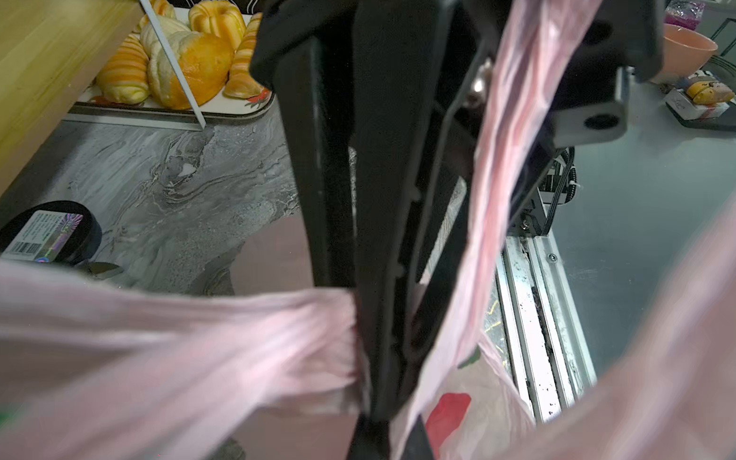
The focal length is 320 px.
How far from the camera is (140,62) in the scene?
0.470 meters

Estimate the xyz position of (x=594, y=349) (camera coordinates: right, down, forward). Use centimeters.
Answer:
(25.0, 12.2, 33.4)

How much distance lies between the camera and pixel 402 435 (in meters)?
0.070

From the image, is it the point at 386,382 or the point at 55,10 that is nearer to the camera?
the point at 386,382

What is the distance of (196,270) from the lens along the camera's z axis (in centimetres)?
36.4

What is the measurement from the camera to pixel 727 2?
771 millimetres

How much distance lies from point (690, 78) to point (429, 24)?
2.548ft

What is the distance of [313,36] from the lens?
0.072m

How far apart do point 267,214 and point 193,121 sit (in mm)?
192

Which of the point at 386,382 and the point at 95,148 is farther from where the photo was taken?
the point at 95,148

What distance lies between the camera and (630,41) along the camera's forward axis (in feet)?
0.197

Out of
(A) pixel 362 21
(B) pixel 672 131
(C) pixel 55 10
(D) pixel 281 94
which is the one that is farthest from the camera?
(B) pixel 672 131

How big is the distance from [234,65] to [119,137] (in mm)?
182

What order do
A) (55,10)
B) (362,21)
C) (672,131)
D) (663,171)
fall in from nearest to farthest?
(362,21)
(55,10)
(663,171)
(672,131)

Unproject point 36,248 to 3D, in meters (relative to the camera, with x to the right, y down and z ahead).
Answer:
(-0.328, 0.017, 0.346)

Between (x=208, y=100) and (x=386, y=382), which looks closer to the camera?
(x=386, y=382)

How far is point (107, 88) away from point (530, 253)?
0.603 meters

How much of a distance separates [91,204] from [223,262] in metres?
0.177

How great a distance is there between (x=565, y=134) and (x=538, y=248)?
35.3 centimetres

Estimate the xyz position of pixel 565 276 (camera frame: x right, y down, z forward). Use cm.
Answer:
(24.7, 5.3, 37.6)

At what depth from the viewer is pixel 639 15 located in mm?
54

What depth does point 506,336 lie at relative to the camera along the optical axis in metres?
0.341

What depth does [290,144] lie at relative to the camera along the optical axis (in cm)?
7.9
